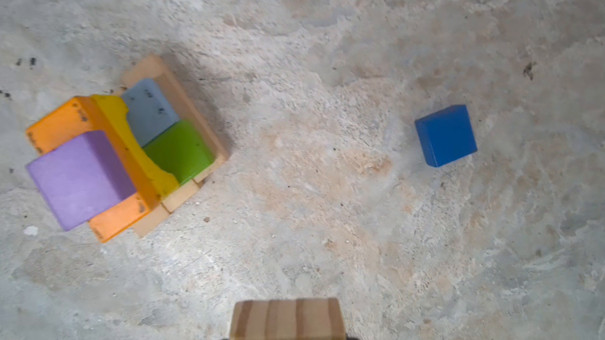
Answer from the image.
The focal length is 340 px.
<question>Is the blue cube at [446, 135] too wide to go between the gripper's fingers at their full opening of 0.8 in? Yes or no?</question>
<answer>yes</answer>
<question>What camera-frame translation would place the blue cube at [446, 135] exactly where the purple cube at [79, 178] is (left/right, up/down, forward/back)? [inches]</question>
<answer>7.3 in to the left, 0.9 in down, 3.2 in back</answer>
